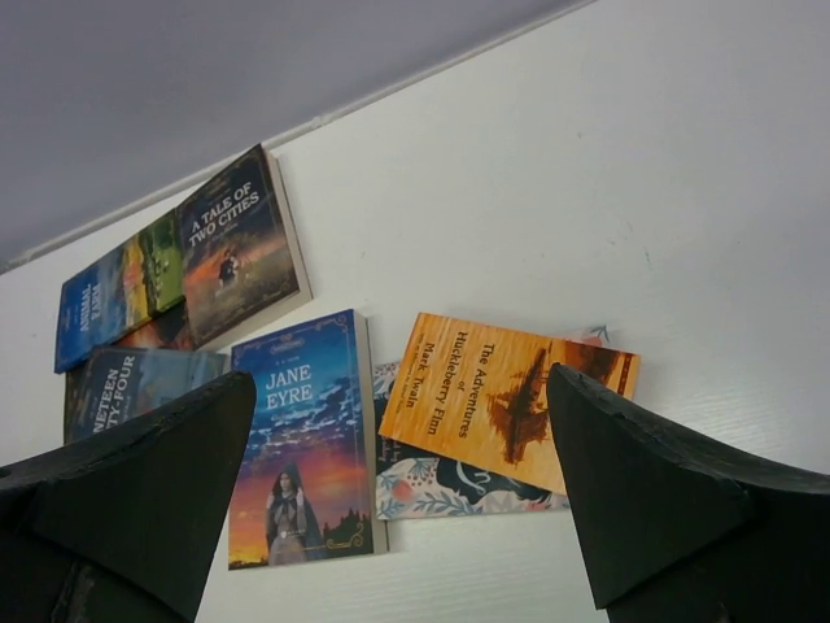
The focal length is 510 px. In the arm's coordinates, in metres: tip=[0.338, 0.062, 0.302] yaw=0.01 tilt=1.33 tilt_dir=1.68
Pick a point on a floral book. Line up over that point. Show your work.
Floral book: at (441, 487)
Spot straight below the gripper: (551, 476)
Error right in the picture ≈ -0.087 m
Error up in the picture ≈ 0.000 m
Picture right, in the arm's axes = (cos(yaw), sin(yaw)) = (cos(0.01), sin(0.01)) = (1.000, 0.010)
Picture up, in the arm's axes = (-sin(yaw), cos(yaw)) = (-0.010, 1.000)
Move = error right × picture right + error up × picture up = -0.087 × (1.000, 0.010) + 0.000 × (-0.010, 1.000) = (-0.087, -0.001) m
Goal = tip + move = (0.338, 0.062) + (-0.087, -0.001) = (0.251, 0.061) m
Distance to move = √((-0.087)² + (-0.001)²) = 0.087 m
Lined up already (within 0.02 m)? 0.087 ≥ 0.02, so no
